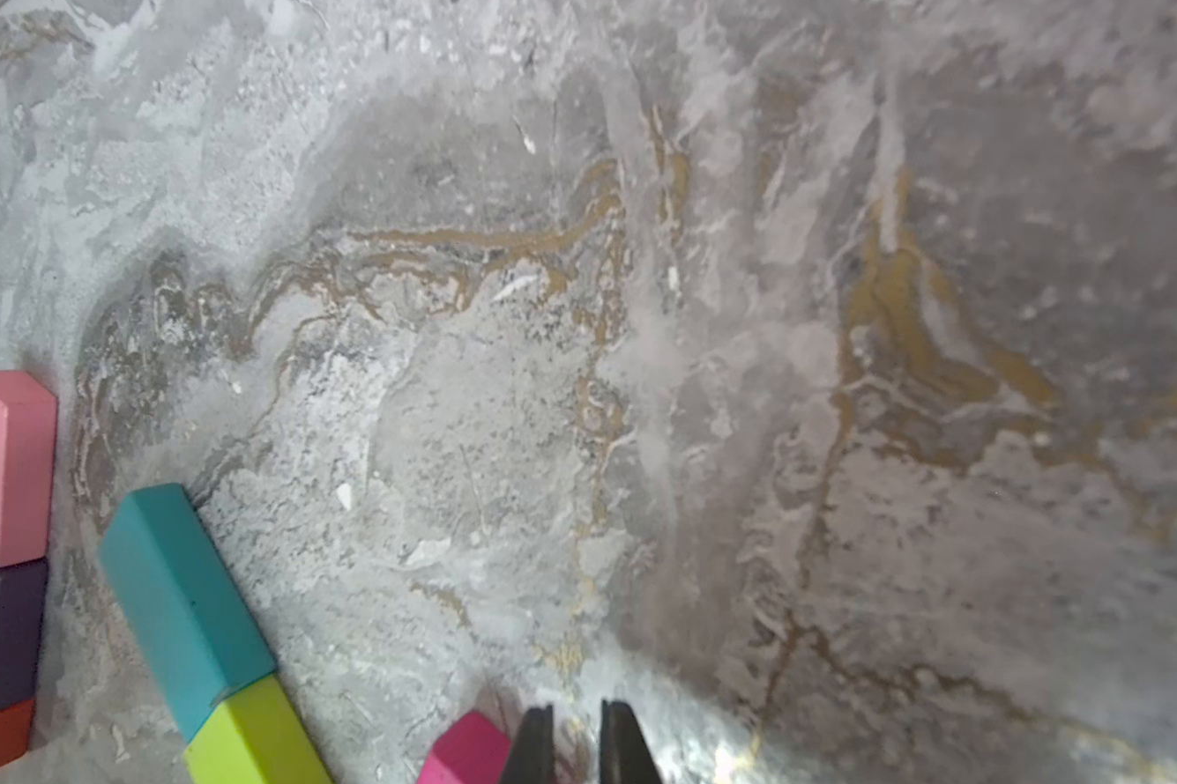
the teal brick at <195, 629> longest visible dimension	59mm.
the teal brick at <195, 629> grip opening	31mm.
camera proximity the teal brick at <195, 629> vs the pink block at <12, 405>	The teal brick.
